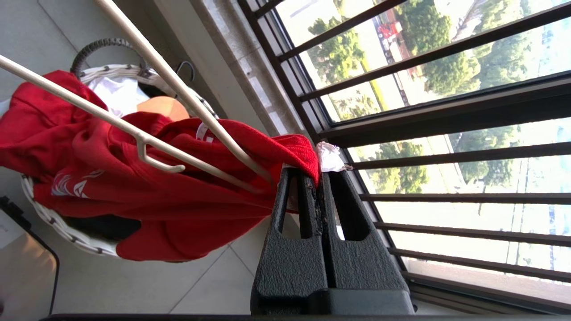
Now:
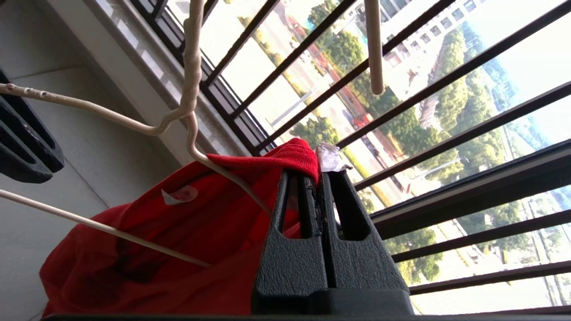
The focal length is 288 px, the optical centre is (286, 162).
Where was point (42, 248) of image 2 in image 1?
hidden
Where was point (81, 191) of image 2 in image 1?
[64, 53]
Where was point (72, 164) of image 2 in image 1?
[53, 19]
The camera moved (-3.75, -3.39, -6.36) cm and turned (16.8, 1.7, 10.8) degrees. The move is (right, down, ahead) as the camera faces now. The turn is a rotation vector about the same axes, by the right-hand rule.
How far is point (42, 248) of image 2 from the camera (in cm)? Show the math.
In image 1: hidden, so can't triangulate
Estimated depth ~ 75.2 cm
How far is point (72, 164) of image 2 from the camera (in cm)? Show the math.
In image 1: (53, 19)
Lens distortion: small
Corrected for the turn = (53, 19) rotated by (-16.8, -1.7, -10.8) degrees = (42, 154)
Parallax in x = 42 - 72 = -30 px
Pixels from centre = 42 - 286 = -244 px
Depth = (focal length * move right - pixels from centre * move ahead) / parallax = (288 * (-3.75) - (-244) * (-6.36)) / (-30) = (-1080 - 1551.84) / (-30) = -2631.84 / (-30) = 87.7 cm
